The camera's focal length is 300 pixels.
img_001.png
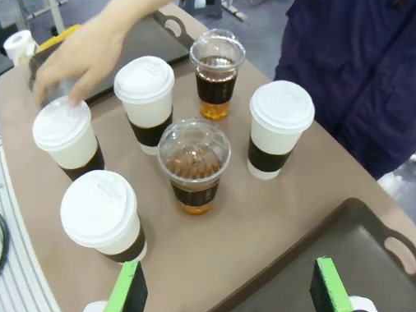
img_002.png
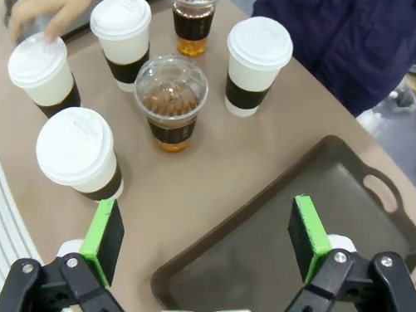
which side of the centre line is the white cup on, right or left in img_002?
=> left
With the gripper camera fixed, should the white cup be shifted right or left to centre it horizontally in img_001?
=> right
